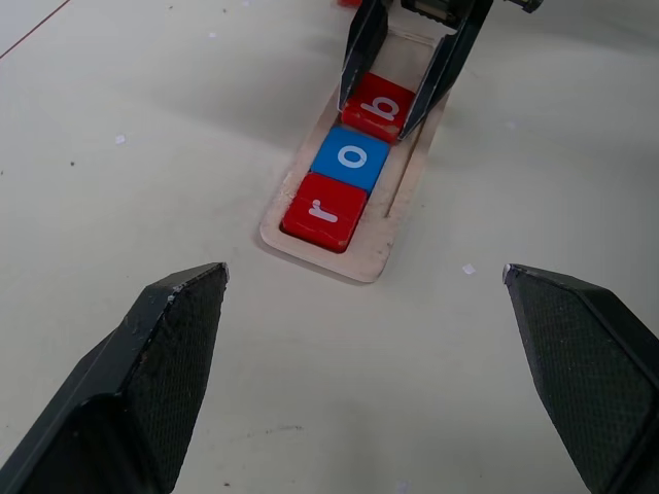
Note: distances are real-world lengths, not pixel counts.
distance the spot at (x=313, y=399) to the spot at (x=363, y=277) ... 5.5 centimetres.
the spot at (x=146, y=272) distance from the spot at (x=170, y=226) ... 2.3 centimetres.
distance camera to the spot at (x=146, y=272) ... 17.5 centimetres.
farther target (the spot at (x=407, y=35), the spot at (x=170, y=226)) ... The spot at (x=407, y=35).
